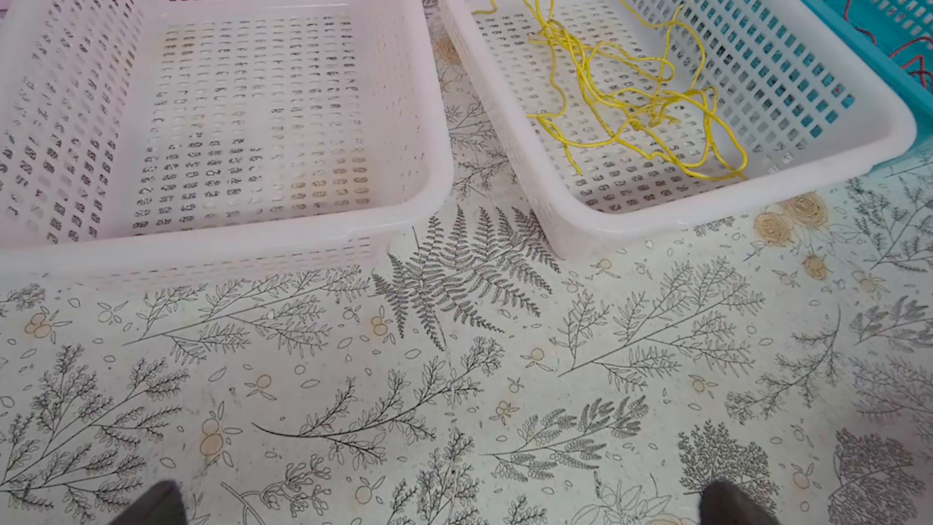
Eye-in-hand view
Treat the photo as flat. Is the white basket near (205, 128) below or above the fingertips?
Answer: above
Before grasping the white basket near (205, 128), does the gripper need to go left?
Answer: yes
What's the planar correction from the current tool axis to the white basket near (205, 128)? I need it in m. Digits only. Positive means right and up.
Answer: -0.192, -0.049
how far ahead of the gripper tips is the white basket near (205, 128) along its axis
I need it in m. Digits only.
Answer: 0.352
